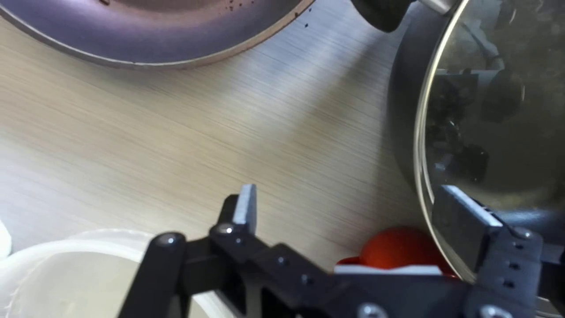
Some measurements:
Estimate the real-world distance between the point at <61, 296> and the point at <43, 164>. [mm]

About 139 mm.

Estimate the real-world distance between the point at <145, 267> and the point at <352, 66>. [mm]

About 222 mm.

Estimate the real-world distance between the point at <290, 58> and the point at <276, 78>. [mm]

About 20 mm.

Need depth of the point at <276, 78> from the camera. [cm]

About 27 cm.

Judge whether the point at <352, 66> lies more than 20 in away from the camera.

No.

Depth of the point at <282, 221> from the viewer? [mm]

About 306 mm.

